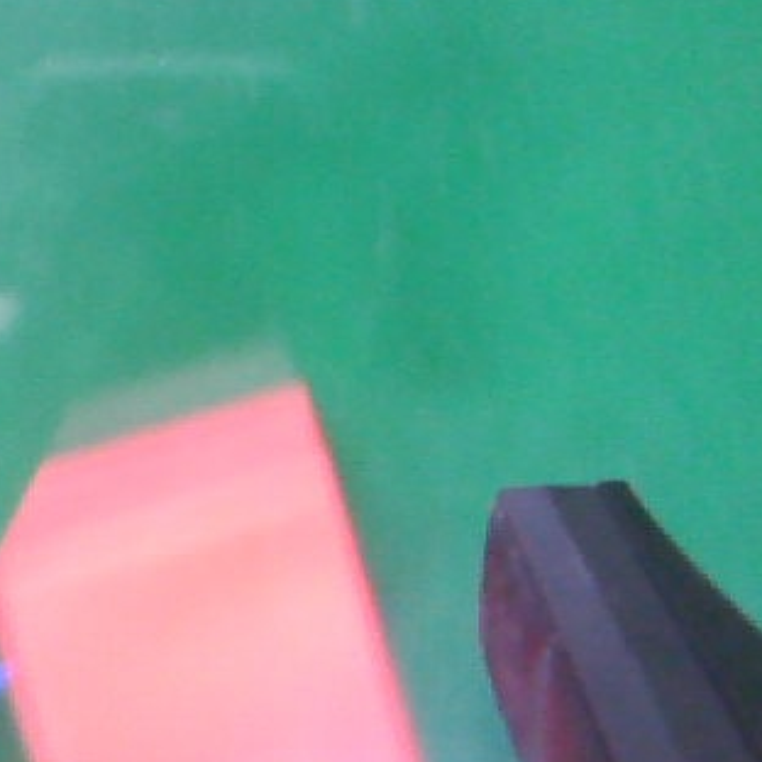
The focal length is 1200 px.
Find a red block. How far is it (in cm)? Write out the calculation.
Pixel: (216, 724)
Endpoints: (18, 712), (373, 605)
Size in pixels = sqrt((373 - 18)^2 + (712 - 605)^2) = 371 px
Real size ≈ 3.7 cm
Depth = focal length * real size / size in pixels = 1200 * 3.7 / 371 = 12.0 cm
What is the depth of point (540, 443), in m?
0.157
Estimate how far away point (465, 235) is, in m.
0.153
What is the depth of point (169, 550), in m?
0.119
